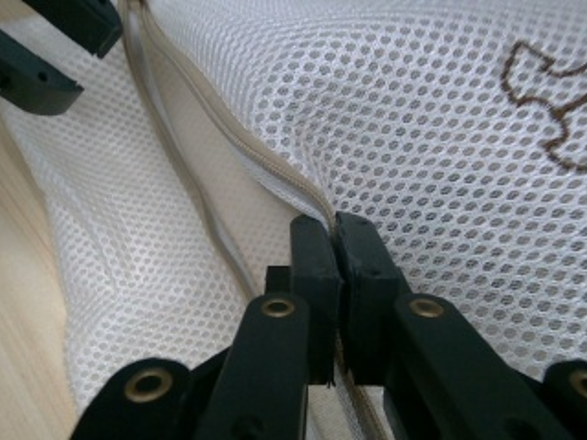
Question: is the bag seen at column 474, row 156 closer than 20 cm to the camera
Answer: Yes

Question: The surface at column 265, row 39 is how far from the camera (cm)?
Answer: 15.1 cm

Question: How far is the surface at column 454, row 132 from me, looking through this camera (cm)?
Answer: 13.6 cm

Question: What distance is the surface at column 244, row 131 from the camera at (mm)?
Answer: 132 mm

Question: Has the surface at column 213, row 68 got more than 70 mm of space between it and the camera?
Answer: Yes

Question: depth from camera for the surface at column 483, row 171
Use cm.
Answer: 12.9 cm

